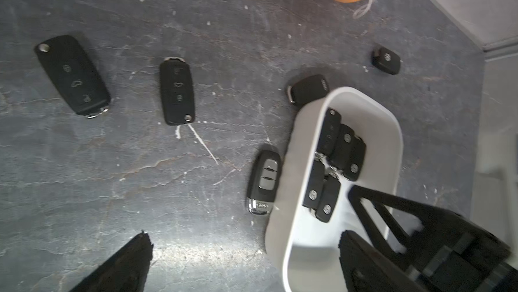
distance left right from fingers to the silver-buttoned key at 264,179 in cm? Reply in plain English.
The lateral shift required before the jaws line up with the silver-buttoned key at 264,179 is 2.4 cm to the right.

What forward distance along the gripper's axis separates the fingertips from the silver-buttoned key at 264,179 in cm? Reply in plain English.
To be level with the silver-buttoned key at 264,179, the gripper must still advance 13.9 cm.

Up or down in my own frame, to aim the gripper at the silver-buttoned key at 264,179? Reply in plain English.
For pointing at the silver-buttoned key at 264,179, the required vertical shift in the gripper's own frame is down.

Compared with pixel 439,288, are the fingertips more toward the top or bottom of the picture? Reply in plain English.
The fingertips are nearer the top of the picture than pixel 439,288.

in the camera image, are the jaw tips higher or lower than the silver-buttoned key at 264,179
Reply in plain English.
The jaw tips are lower in the camera image.

